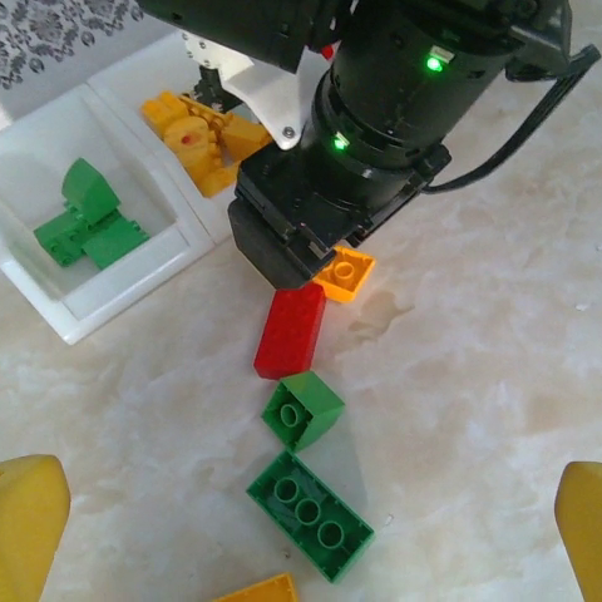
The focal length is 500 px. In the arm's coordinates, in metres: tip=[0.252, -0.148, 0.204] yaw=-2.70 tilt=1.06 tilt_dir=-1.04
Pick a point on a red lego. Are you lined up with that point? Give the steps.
Red lego: at (285, 351)
Going straight down, the gripper lands at: (363, 582)
Gap right in the image ≈ -0.040 m
Gap up in the image ≈ 0.124 m
Image right, in the arm's axes = (cos(yaw), sin(yaw)) = (cos(-2.70), sin(-2.70)) = (-0.904, -0.427)
Image up, in the arm's axes = (-sin(yaw), cos(yaw)) = (0.427, -0.904)
Move = gap right * image right + gap up * image up = -0.040 * (-0.904, -0.427) + 0.124 * (0.427, -0.904) = (0.089, -0.095) m
Target = tip + move = (0.252, -0.148) + (0.089, -0.095) = (0.341, -0.243) m
Distance to move = sqrt(0.089^2 + (-0.095)^2) = 0.130 m
Lined up (within 0.02 m)? 0.130 >= 0.02, so no
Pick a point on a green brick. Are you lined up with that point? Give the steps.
Green brick: at (321, 526)
Going straight down, the gripper lands at: (363, 582)
Gap right in the image ≈ -0.018 m
Gap up in the image ≈ 0.023 m
Image right, in the arm's axes = (cos(yaw), sin(yaw)) = (cos(-2.70), sin(-2.70)) = (-0.904, -0.427)
Image up, in the arm's axes = (-sin(yaw), cos(yaw)) = (0.427, -0.904)
Move = gap right * image right + gap up * image up = -0.018 * (-0.904, -0.427) + 0.023 * (0.427, -0.904) = (0.026, -0.013) m
Target = tip + move = (0.252, -0.148) + (0.026, -0.013) = (0.278, -0.161) m
Distance to move = sqrt(0.026^2 + (-0.013)^2) = 0.029 m
Lined up (within 0.02 m)? 0.029 >= 0.02, so no
